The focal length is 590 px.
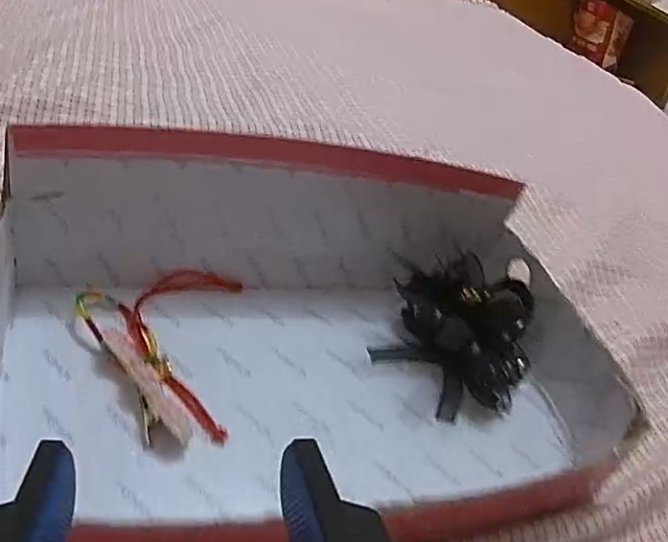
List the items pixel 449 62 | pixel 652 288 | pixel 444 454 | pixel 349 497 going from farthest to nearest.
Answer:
pixel 449 62 → pixel 652 288 → pixel 444 454 → pixel 349 497

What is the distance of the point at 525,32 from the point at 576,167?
94.5 centimetres

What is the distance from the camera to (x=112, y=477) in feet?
0.630

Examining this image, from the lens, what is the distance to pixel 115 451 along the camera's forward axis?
0.201 metres

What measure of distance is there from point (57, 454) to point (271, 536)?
3.16 inches

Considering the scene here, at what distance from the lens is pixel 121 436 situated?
0.683 feet

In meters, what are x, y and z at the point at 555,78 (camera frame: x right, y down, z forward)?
(0.424, -0.349, 0.994)

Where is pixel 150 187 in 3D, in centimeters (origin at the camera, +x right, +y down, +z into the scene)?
(-8.1, -3.9, 25.6)

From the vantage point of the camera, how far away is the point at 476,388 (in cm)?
28.7

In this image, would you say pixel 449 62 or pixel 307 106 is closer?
pixel 307 106

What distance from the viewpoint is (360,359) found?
28.8 cm

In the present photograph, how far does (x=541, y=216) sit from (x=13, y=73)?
464 mm

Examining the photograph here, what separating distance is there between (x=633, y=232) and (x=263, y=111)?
36.9 centimetres

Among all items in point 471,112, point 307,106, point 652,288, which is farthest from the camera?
point 471,112

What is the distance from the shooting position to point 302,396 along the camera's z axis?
25.5 centimetres

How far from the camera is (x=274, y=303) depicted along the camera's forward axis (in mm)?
306

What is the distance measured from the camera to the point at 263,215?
0.288 metres

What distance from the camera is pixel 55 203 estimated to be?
0.242 m

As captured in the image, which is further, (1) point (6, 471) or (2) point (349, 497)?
(2) point (349, 497)

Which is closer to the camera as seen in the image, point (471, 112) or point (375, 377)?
point (375, 377)

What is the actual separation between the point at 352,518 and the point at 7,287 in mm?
204

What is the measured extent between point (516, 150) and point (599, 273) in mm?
201

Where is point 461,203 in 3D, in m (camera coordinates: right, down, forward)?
(0.071, -0.037, 0.319)
